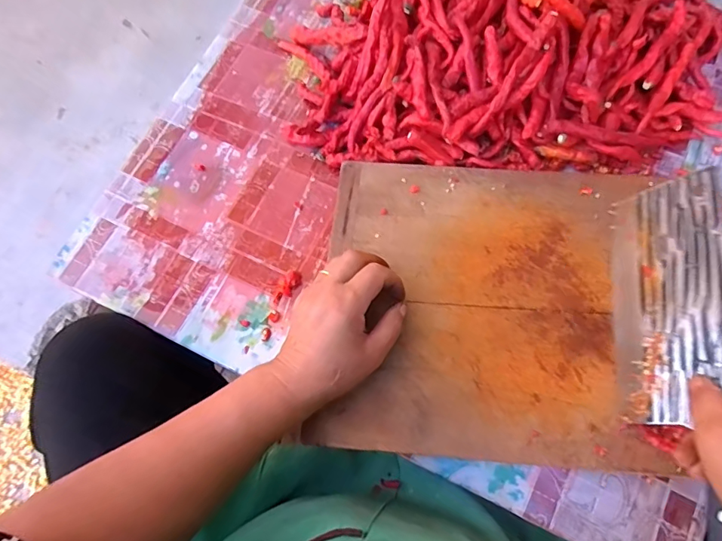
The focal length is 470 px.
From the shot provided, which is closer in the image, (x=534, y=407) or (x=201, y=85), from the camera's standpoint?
(x=534, y=407)

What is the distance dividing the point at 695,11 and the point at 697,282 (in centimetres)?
34.6

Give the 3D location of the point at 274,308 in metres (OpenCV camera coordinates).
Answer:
(-0.079, 0.036, 0.446)

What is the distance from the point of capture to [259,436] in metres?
0.34

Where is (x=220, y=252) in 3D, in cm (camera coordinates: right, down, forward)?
(-13.7, -1.8, 47.6)

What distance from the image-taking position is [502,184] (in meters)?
0.43

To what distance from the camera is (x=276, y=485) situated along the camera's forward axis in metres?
0.43

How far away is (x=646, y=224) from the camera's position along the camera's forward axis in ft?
1.21

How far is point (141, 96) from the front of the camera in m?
0.69

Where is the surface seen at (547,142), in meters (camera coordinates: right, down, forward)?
(0.183, -0.126, 0.442)

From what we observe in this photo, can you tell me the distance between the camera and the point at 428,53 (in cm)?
45.3

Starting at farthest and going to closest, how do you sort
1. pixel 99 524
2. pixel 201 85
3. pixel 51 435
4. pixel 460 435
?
pixel 201 85 > pixel 51 435 > pixel 460 435 > pixel 99 524

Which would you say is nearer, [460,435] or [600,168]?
[460,435]

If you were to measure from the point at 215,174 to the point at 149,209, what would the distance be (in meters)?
0.08

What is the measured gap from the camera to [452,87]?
1.496 ft

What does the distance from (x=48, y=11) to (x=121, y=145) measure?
27.6cm

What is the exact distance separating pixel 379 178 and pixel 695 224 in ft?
0.87

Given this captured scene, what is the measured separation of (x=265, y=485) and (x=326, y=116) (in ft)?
1.19

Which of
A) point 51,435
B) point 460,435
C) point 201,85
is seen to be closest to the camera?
point 460,435

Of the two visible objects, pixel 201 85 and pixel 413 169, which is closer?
pixel 413 169

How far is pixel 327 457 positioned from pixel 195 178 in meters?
0.32

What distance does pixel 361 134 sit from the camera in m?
0.47

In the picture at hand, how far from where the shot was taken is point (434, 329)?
39.7cm
